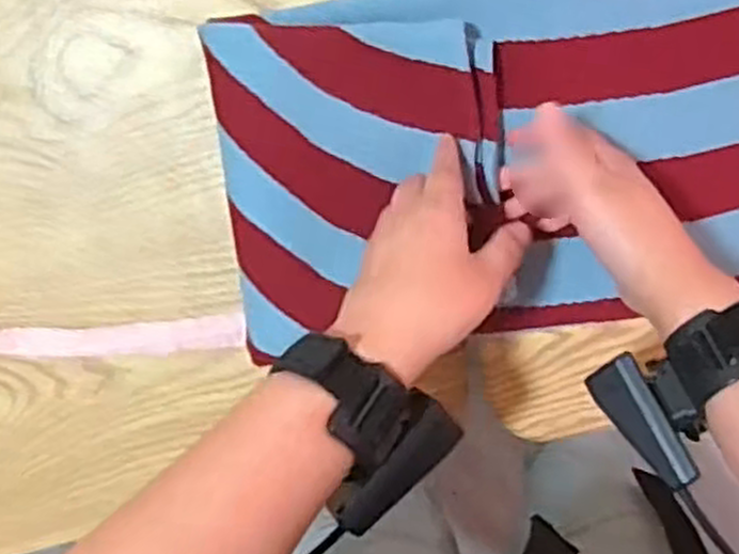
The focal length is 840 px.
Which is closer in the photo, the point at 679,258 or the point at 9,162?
the point at 679,258

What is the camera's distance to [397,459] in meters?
0.413

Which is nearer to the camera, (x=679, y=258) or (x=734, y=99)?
(x=679, y=258)

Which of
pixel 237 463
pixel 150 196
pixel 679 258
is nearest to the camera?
pixel 237 463

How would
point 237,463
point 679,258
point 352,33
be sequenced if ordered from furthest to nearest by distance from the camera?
point 352,33 → point 679,258 → point 237,463

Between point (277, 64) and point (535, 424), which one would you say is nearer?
point (277, 64)

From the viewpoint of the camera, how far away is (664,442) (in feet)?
1.320

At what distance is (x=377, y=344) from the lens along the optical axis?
0.384 m

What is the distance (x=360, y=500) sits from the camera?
1.346 feet

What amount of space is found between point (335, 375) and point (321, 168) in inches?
6.27

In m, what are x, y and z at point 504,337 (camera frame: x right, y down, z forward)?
(0.087, 0.038, 0.535)

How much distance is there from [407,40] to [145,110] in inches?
6.55

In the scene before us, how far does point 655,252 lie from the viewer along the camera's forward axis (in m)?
0.397

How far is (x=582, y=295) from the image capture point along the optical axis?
498mm

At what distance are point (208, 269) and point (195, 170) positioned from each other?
0.061 metres

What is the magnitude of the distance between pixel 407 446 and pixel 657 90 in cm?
26.2

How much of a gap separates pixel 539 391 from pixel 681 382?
0.146 meters

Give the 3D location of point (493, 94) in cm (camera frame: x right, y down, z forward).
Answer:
(7.4, -10.8, 48.2)

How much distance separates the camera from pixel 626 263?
40.6 cm

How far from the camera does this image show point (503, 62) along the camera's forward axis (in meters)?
0.487

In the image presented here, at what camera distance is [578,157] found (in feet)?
1.385

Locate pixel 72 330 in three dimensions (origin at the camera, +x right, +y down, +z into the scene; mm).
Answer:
(-174, 29, 556)

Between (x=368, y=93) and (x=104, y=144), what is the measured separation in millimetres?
166
